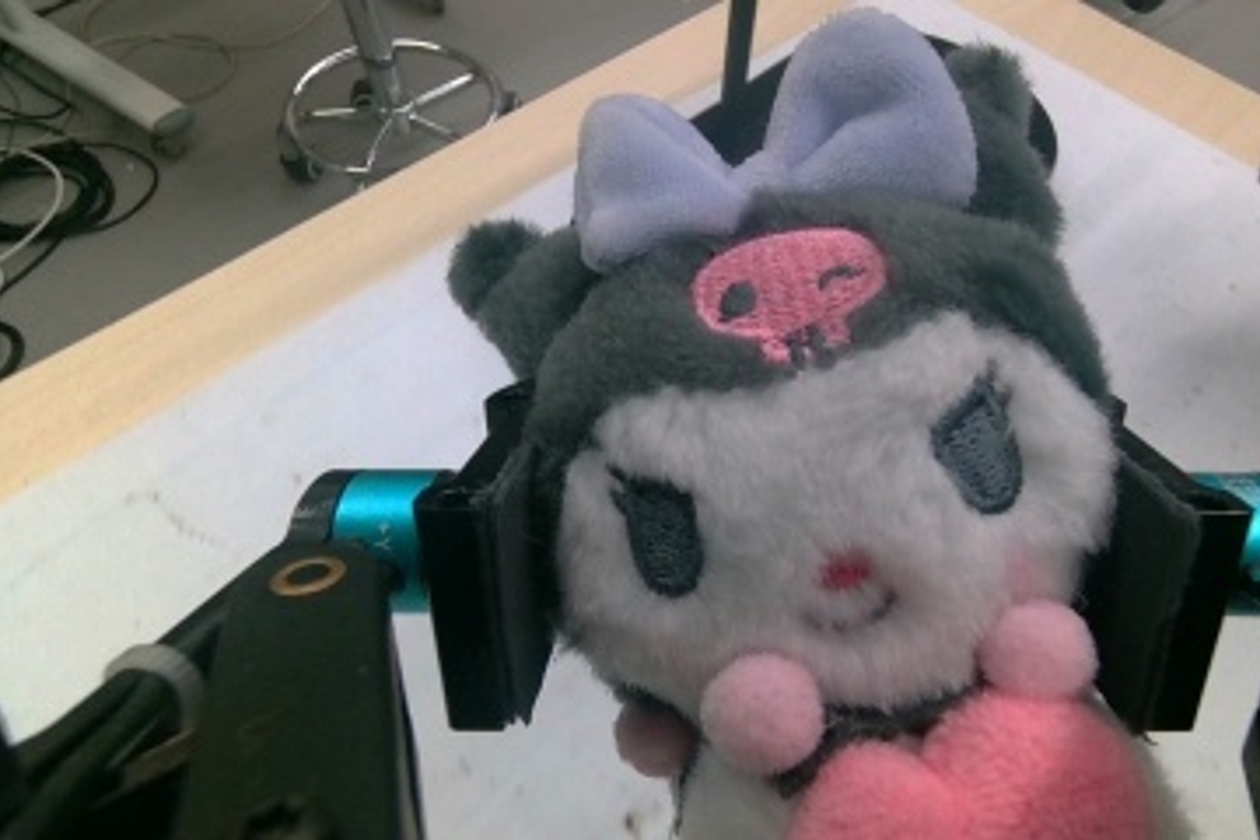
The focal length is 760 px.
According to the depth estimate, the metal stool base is 1139 millimetres from the camera.
